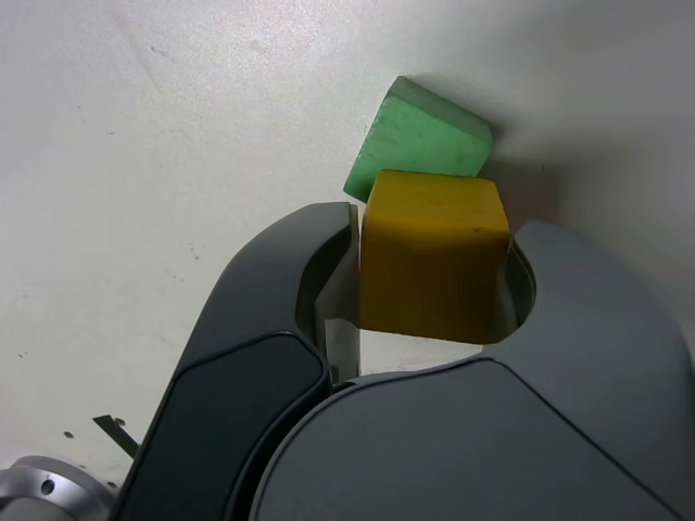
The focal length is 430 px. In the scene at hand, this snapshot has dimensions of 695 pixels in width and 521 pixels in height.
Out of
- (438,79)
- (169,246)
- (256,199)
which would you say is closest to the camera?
(438,79)

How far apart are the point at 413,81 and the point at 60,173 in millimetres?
188

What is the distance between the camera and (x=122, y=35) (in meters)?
0.181

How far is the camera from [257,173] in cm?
20.3

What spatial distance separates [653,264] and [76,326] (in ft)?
1.102

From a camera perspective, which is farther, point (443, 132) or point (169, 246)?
point (169, 246)

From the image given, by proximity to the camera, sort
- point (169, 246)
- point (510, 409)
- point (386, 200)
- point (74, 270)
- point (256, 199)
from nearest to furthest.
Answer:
1. point (510, 409)
2. point (386, 200)
3. point (256, 199)
4. point (169, 246)
5. point (74, 270)

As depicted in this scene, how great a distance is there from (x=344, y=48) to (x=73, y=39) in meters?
0.122

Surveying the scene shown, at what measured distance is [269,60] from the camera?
176mm

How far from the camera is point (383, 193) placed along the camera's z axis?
5.30 inches

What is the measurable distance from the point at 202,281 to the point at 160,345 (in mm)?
68

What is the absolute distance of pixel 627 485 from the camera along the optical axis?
0.050 metres

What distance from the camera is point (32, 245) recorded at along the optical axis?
253 millimetres

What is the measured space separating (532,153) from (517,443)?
5.88 inches

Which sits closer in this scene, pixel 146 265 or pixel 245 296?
pixel 245 296

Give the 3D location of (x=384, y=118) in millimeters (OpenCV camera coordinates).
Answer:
(14, -50, 148)

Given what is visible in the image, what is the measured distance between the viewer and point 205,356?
0.244 feet

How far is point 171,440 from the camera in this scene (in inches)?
2.46

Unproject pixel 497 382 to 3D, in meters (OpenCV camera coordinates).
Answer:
(0.023, 0.018, 0.063)

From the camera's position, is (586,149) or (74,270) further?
(74,270)

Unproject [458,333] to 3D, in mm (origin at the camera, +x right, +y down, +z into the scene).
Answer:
(34, 21, 124)

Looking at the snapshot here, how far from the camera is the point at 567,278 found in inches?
3.23

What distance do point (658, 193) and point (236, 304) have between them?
7.13 inches
